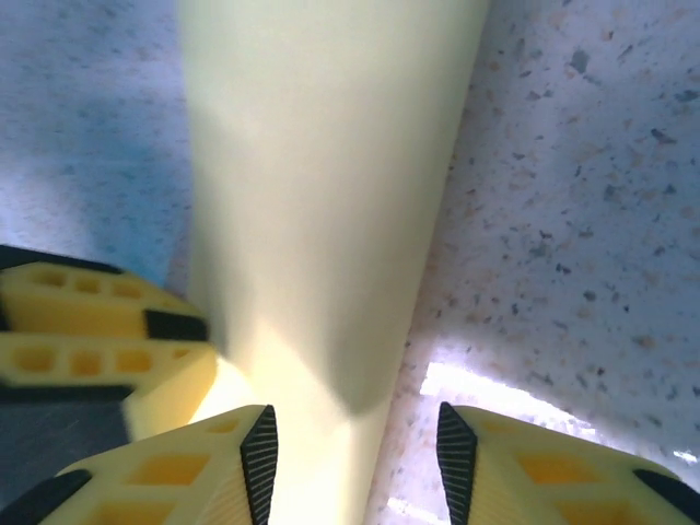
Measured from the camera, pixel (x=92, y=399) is ten centimetres away.
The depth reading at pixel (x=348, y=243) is eleven centimetres.
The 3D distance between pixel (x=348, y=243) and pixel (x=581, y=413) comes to seven centimetres.
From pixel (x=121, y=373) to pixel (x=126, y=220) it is eight centimetres.
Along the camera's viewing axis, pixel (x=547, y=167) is nine centimetres out.
